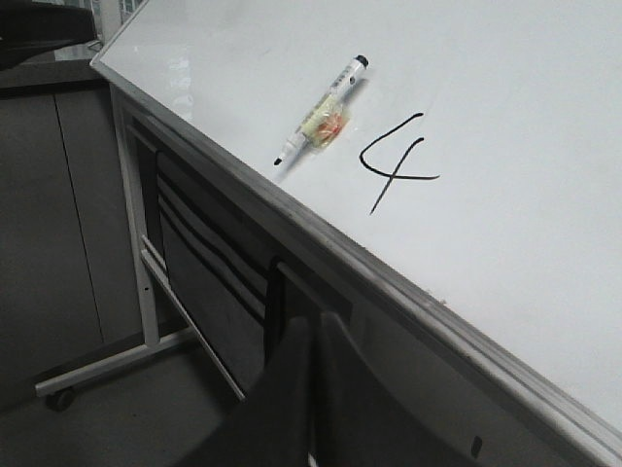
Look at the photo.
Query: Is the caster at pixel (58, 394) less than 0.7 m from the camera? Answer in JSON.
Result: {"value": false}
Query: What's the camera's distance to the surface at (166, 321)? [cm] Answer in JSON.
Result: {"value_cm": 137.4}
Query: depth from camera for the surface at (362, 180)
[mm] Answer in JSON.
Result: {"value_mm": 410}
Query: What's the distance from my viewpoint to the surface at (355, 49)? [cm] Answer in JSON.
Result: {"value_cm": 49.7}
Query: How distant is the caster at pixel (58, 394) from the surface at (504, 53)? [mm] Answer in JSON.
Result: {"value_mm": 1328}
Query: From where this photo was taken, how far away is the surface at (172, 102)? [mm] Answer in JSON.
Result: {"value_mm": 660}
